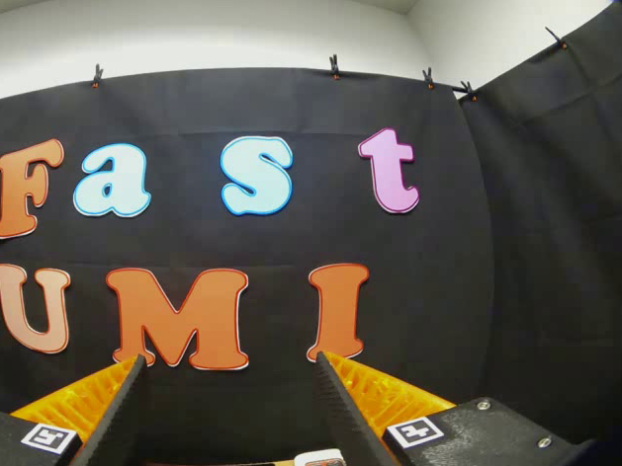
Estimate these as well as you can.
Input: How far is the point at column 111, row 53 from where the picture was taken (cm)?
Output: 112.8cm
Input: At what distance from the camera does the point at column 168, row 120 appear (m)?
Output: 0.763m
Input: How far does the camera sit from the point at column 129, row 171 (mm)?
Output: 713mm
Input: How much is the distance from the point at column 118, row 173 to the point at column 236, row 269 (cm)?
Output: 41.8cm
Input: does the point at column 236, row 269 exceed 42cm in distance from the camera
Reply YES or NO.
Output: YES
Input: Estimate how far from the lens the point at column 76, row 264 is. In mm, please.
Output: 642mm
